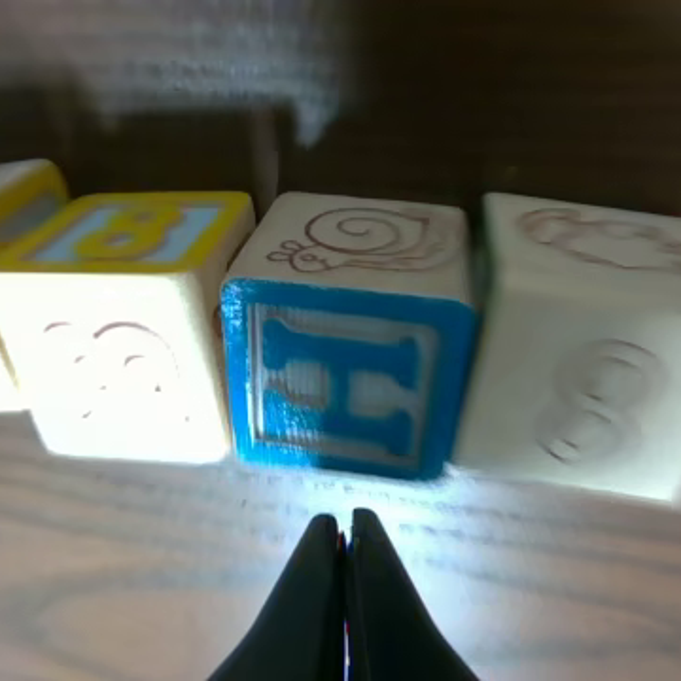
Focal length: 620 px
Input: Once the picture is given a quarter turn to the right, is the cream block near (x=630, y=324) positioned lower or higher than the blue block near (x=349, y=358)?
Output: Lower.
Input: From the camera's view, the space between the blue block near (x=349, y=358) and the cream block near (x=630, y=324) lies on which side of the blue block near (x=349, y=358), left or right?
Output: Right.
